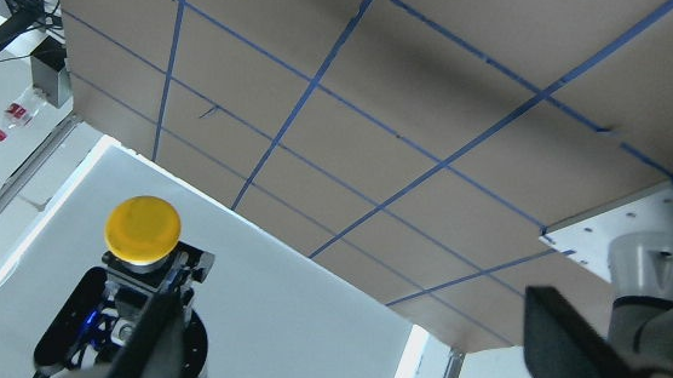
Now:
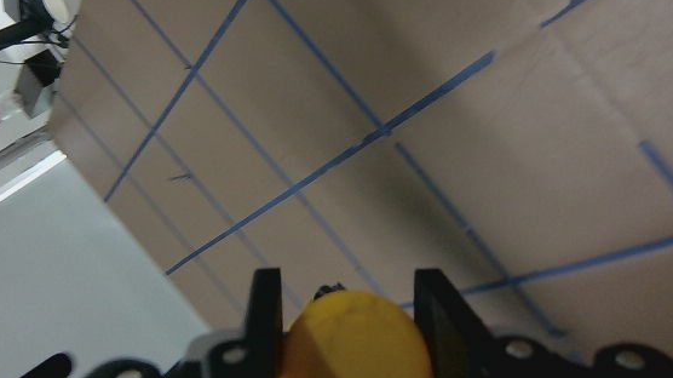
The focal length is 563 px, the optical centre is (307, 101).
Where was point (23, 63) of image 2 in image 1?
[30, 55]
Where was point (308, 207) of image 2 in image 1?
[333, 95]
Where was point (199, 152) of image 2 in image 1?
[216, 80]
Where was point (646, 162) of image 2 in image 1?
out of view
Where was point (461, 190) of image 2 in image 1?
[467, 22]
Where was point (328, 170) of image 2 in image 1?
[338, 51]
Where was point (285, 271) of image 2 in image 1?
[333, 167]
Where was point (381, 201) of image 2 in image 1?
[397, 63]
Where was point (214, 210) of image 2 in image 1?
[250, 131]
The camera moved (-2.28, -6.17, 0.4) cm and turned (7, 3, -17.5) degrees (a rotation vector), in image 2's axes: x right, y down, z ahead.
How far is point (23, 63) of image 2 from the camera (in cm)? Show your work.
Match in image 1: (30, 55)
Lens distortion: small
Corrected for the turn = (30, 55) rotated by (-7, -3, 17.5) degrees = (13, 36)
Parallax in y = 36 - 63 = -27 px
Pixels from centre = 36 - 101 = -65 px
Depth = (focal length * move down - pixels from centre * move ahead) / parallax = (563 * (-6.17) - (-65) * 0.4) / (-27) = (-3473.71 - (-26)) / (-27) = -3447.71 / (-27) = 127.7 cm
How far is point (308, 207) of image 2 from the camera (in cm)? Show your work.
Match in image 1: (333, 95)
Lens distortion: small
Corrected for the turn = (333, 95) rotated by (-7, -3, 17.5) degrees = (294, 167)
Parallax in y = 167 - 207 = -40 px
Pixels from centre = 167 - 101 = 66 px
Depth = (focal length * move down - pixels from centre * move ahead) / parallax = (563 * (-6.17) - 66 * 0.4) / (-40) = (-3473.71 - 26.4) / (-40) = -3500.11 / (-40) = 87.5 cm
